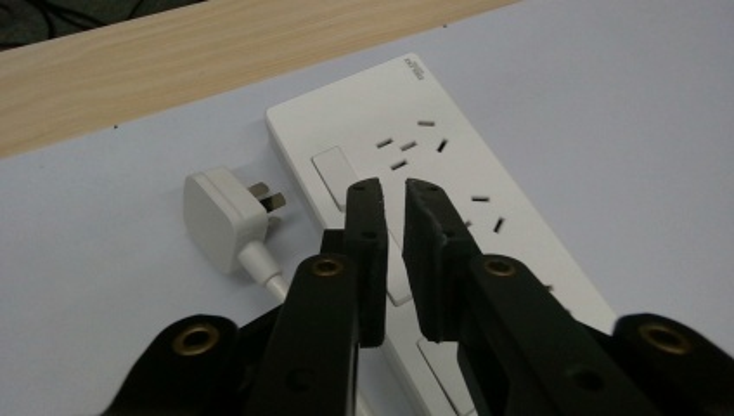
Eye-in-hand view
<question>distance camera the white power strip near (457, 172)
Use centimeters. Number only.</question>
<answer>16.8</answer>
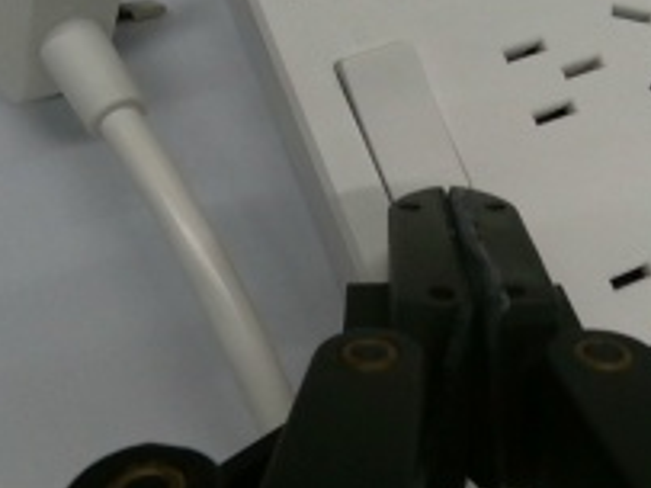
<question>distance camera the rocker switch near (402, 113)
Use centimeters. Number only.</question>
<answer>11.7</answer>
